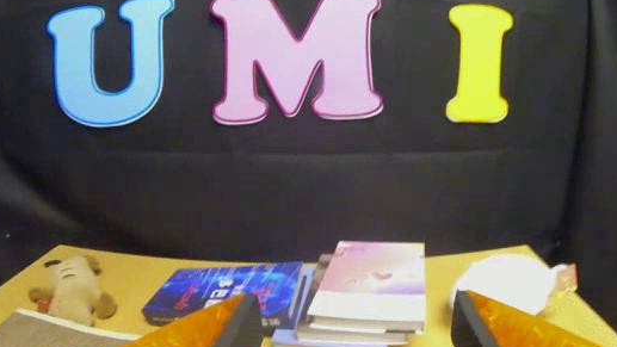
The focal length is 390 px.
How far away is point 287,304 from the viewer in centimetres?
54.9

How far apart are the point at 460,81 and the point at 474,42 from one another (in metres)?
0.112

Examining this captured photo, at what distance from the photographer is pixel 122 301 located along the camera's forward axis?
662 millimetres

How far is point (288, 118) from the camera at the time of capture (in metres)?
0.823

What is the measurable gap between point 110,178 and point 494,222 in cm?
95.1

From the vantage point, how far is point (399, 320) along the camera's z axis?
46.8 centimetres

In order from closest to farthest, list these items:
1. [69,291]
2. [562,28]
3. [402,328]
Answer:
1. [402,328]
2. [69,291]
3. [562,28]

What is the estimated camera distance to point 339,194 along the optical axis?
34.26 inches

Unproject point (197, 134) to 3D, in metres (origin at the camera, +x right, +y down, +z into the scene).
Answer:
(-0.245, -0.094, 0.831)

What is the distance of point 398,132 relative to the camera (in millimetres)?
833

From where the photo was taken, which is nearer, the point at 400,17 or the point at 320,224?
the point at 400,17

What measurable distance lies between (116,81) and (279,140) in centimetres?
41.1

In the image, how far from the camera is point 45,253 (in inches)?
37.23

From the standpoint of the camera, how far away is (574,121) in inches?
32.55

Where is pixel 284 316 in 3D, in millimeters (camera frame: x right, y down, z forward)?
(-40, 239, 536)

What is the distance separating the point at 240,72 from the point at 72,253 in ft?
2.261

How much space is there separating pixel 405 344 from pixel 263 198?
47.9cm

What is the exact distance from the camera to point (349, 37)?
77.3 cm

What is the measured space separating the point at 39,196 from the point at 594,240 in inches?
58.87

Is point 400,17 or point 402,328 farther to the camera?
point 400,17

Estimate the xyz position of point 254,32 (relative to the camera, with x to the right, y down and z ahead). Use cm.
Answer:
(-12.0, -33.4, 76.8)

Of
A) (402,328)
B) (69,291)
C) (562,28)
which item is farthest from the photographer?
(562,28)

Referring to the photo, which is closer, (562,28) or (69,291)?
(69,291)
